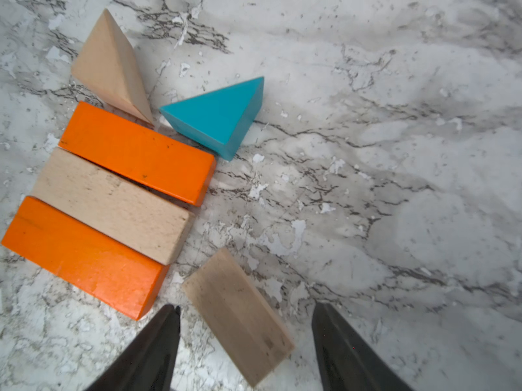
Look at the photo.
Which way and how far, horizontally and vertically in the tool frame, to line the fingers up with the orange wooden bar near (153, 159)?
left by 1.9 inches and up by 2.0 inches
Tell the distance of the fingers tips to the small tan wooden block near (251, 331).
roughly 0.7 inches
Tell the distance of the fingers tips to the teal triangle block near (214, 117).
roughly 3.5 inches
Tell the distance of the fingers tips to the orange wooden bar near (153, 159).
roughly 3.4 inches
